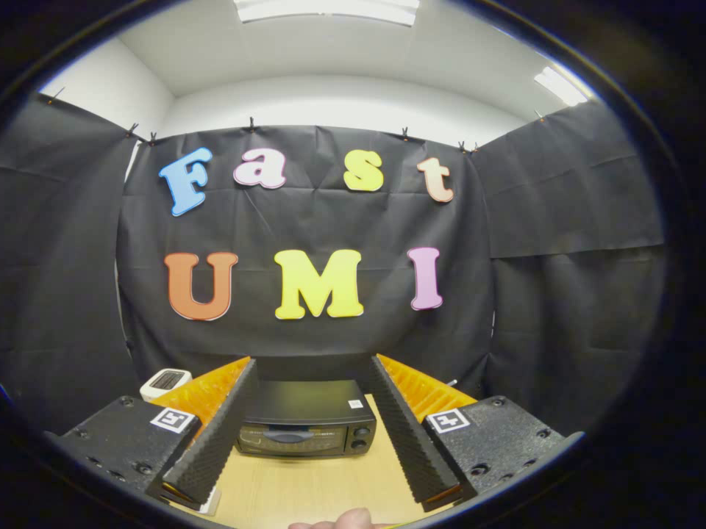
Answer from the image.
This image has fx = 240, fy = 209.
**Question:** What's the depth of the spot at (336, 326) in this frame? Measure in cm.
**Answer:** 90.3 cm

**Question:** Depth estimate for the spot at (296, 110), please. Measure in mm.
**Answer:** 1047 mm

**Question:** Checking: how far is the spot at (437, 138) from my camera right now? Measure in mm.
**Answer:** 1250 mm

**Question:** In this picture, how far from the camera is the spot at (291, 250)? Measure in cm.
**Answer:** 90.5 cm

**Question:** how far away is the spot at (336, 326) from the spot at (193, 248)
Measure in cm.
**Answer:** 68.0 cm

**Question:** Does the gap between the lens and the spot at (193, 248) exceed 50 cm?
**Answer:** Yes

